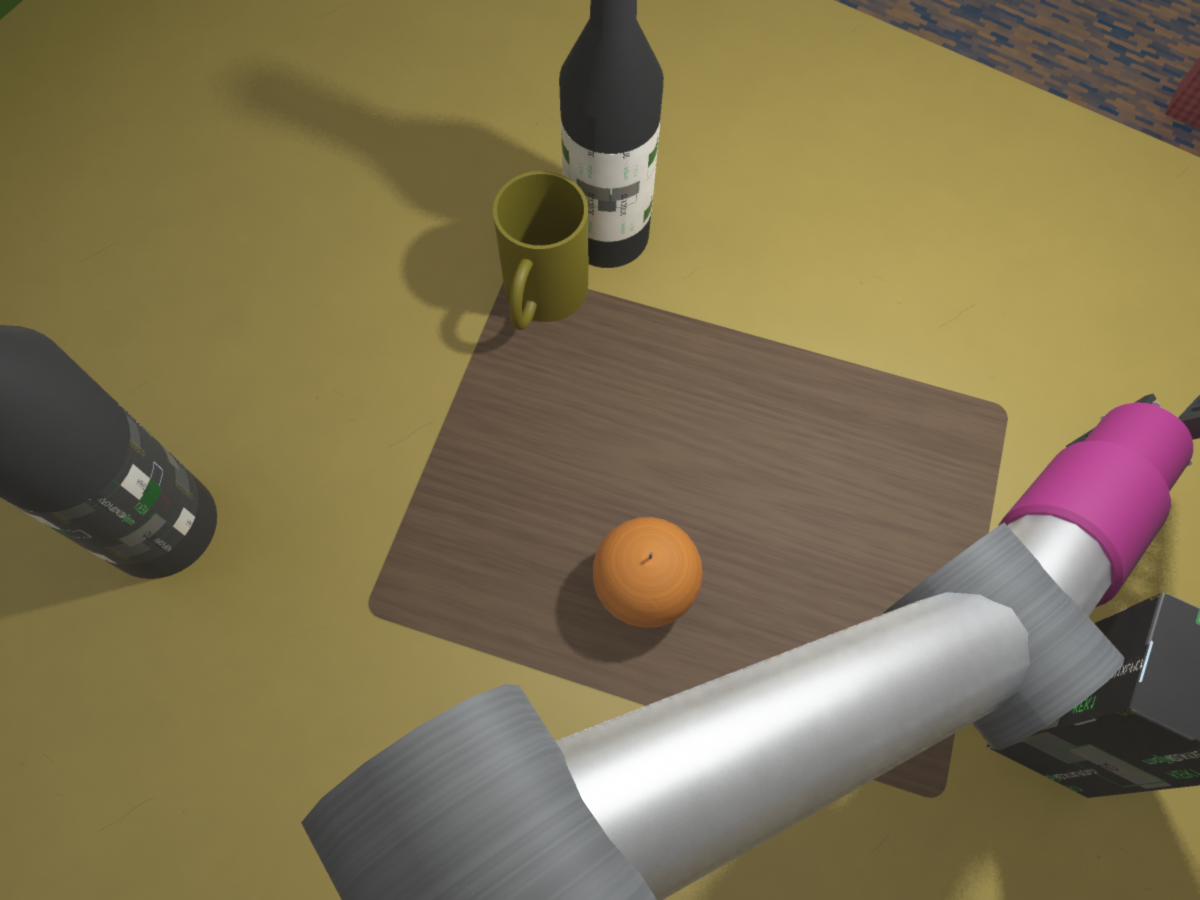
What gripper opening do I need for the mug at (545, 268)?
Answer: 2.8in
How far away from the viewer does the box at (1131, 710) sit?
Answer: 20.0in
Please, the length of the mug at (545, 268)?
Answer: 4.9in
Kindly provide the distance between the box at (1131, 710) and the mug at (545, 268).
Answer: 19.4in
